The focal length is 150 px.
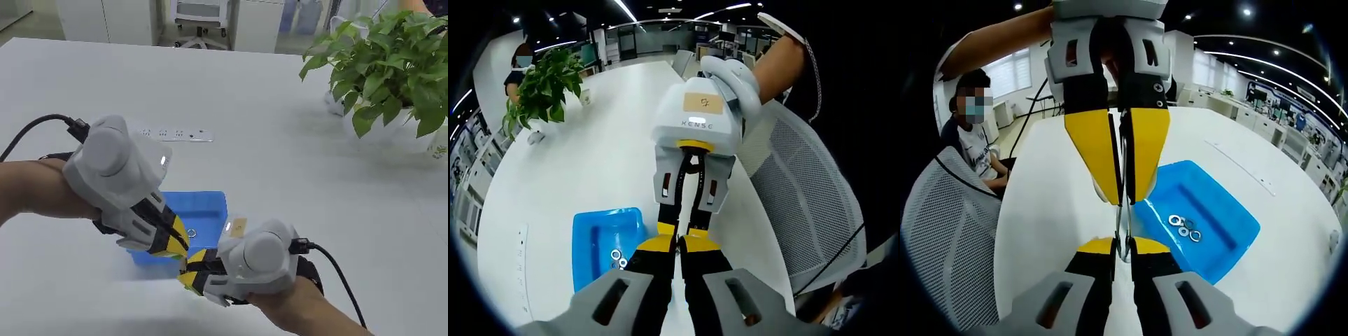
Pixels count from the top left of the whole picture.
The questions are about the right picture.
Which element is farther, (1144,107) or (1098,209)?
(1098,209)

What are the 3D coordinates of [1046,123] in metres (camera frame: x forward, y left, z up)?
(0.545, 0.337, 0.204)

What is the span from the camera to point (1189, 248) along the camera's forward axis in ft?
0.530

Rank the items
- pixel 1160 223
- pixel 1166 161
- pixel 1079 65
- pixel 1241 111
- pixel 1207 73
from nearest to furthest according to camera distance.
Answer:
1. pixel 1079 65
2. pixel 1160 223
3. pixel 1166 161
4. pixel 1241 111
5. pixel 1207 73

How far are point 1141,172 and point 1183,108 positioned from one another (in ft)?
2.982

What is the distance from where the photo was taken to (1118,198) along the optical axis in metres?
0.071

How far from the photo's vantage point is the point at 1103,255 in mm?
76

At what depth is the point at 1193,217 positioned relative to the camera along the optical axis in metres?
0.202

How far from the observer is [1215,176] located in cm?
28.9

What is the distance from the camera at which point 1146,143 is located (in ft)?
0.224

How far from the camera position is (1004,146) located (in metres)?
2.012

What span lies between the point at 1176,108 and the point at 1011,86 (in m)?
4.556

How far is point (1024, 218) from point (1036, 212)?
2.3 centimetres

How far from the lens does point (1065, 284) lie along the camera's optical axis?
0.157ft

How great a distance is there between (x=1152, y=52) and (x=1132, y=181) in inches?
3.10

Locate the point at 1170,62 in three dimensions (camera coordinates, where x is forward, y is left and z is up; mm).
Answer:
(71, -28, 68)

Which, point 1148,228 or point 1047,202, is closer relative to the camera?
point 1148,228
